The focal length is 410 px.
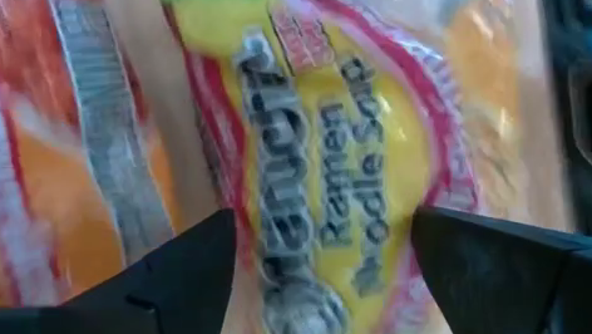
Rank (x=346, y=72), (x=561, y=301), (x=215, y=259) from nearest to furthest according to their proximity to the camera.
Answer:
(x=561, y=301) → (x=215, y=259) → (x=346, y=72)

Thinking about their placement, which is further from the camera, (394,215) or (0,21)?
(394,215)

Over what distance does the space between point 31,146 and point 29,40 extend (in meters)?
0.02

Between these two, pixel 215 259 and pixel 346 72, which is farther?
pixel 346 72

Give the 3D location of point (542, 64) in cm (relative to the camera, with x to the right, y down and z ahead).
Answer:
(10.7, -4.4, 17.6)

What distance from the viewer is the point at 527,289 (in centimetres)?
6.6

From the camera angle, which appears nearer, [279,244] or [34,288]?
[34,288]

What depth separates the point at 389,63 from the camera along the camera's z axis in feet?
0.35

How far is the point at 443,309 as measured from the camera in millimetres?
91

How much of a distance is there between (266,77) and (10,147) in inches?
2.15

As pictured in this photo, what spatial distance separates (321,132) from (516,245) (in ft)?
0.16

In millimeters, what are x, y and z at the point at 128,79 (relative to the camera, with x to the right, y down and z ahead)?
(-39, -20, 92)

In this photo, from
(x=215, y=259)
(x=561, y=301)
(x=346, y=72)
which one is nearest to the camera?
(x=561, y=301)

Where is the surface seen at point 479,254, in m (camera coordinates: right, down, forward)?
(0.035, 0.017, 0.079)

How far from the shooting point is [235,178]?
10.1 centimetres

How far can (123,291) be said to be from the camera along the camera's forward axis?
61mm

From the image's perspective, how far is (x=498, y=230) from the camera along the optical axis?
79 mm

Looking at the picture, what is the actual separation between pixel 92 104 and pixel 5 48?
0.02 m

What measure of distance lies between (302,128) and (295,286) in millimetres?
40

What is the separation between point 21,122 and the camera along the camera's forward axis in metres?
0.07

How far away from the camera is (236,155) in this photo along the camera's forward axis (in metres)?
0.10

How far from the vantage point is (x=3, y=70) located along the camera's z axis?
72mm
